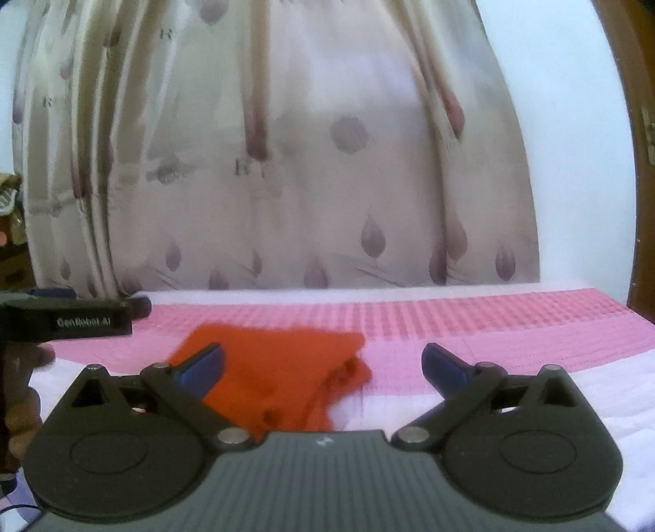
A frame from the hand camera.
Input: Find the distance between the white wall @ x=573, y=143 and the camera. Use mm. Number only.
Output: 501
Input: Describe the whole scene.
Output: A crumpled orange cloth lies on a bed with a pink and white cover, with the dark jaws of a gripper in the foreground. Behind the bed hangs a pale curtain with a teardrop pattern, next to a white wall and something brown and wooden at the right edge. At the left, a hand holds another dark device.
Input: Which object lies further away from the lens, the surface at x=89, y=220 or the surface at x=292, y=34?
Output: surface at x=89, y=220
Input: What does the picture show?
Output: It shows a gripper facing a crumpled orange cloth on a pink and white bed, with patterned curtains behind.
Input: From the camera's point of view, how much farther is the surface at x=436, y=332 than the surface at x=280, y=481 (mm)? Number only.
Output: 393
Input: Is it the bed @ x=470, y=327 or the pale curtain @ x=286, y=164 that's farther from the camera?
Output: pale curtain
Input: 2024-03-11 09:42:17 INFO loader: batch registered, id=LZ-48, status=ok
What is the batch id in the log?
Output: The batch id is LZ-48.
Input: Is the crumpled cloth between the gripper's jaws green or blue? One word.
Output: Orange
